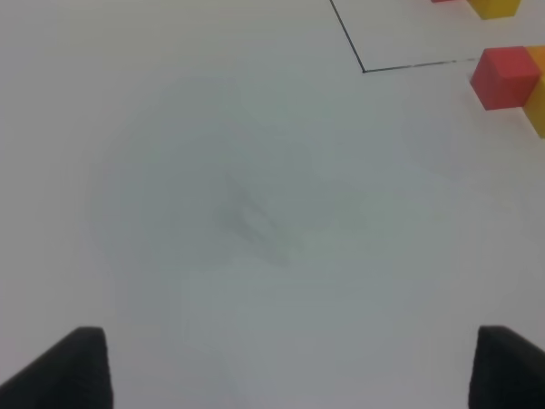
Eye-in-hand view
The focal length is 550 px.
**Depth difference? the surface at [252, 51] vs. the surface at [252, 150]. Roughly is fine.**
0.07 m

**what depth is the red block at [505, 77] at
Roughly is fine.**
0.42 m

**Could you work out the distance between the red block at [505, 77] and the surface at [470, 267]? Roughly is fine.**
0.16 m

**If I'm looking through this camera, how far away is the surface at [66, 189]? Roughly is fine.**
0.38 m

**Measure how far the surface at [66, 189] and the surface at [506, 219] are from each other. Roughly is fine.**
0.31 m

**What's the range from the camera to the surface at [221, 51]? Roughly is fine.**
0.48 m

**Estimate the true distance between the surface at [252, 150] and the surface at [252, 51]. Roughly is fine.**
0.11 m

